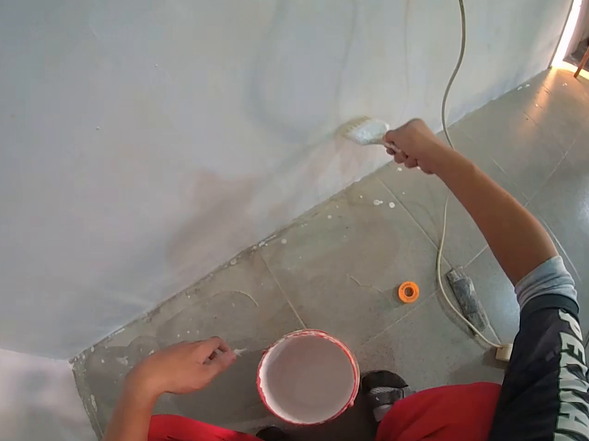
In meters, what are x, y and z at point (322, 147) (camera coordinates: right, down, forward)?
(0.058, -0.153, 0.577)

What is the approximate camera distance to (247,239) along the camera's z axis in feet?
2.415

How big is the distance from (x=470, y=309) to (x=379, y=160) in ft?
1.557

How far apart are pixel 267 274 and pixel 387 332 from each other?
33.7 cm

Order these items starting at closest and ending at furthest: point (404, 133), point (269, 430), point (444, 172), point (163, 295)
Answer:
point (444, 172) < point (404, 133) < point (269, 430) < point (163, 295)

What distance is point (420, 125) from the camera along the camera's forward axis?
403 mm

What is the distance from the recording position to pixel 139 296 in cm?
65.0

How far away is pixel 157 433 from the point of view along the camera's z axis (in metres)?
0.266

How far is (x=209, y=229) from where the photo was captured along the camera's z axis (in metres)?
0.609

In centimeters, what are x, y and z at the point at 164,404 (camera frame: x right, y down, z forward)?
(-35.4, 50.4, 59.4)

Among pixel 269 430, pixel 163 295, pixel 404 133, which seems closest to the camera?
pixel 404 133

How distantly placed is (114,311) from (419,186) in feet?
3.050

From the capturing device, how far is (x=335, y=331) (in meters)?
0.636

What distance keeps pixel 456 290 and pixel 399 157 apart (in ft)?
1.303

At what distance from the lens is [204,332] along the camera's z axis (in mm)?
673

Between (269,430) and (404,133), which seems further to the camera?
(269,430)

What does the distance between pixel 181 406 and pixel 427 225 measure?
831 millimetres

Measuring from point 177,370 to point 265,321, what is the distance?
15.62 inches

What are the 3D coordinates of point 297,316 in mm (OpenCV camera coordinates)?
(8, 233, 665)

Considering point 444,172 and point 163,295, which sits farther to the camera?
point 163,295

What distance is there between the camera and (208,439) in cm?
31.7

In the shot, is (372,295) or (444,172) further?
(372,295)

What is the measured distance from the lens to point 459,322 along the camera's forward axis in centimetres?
57.8
